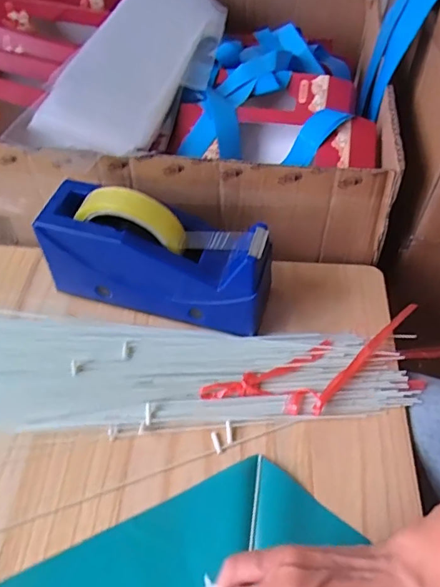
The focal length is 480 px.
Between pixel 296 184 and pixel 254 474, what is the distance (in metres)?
0.254

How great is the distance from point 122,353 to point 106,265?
0.079m

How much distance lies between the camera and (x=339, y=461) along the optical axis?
0.378 meters

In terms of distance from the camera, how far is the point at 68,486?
1.212ft

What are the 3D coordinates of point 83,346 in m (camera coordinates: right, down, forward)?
(-0.123, 0.048, 0.431)

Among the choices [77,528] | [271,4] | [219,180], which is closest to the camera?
[77,528]

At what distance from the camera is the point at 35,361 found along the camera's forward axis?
425mm

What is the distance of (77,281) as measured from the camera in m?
0.444

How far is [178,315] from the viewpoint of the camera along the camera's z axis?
444mm

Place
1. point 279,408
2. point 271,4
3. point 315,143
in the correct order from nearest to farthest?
point 279,408 → point 315,143 → point 271,4

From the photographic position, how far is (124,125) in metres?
0.463

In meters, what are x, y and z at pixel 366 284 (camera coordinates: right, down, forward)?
(0.151, -0.009, 0.490)

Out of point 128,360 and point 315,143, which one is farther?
point 315,143

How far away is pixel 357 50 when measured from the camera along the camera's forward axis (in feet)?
2.409

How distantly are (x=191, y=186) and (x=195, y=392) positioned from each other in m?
0.194

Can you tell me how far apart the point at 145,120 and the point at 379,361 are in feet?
1.060

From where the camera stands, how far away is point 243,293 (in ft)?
1.288

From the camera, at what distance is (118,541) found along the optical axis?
0.346 meters

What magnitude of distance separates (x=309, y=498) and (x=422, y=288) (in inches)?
12.22

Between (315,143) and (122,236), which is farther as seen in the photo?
(315,143)

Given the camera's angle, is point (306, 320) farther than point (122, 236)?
Yes

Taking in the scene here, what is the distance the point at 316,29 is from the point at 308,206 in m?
0.417

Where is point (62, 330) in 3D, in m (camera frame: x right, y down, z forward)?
(-0.145, 0.034, 0.441)
